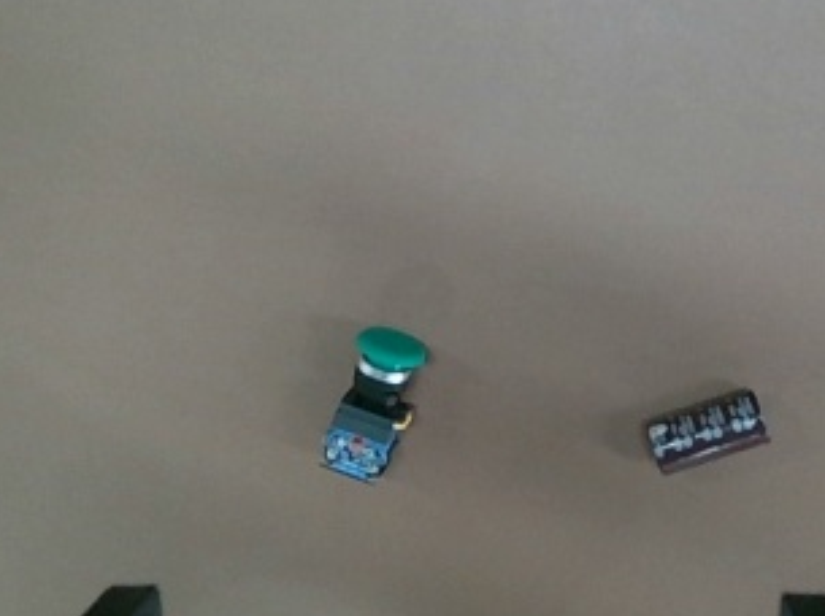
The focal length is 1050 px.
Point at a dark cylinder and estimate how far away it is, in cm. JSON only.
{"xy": [704, 430], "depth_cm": 56.0}
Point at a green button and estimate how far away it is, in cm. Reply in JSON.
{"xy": [377, 398], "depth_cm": 56.6}
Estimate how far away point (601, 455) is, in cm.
58.9
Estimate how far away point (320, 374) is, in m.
0.590
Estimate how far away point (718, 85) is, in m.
0.550
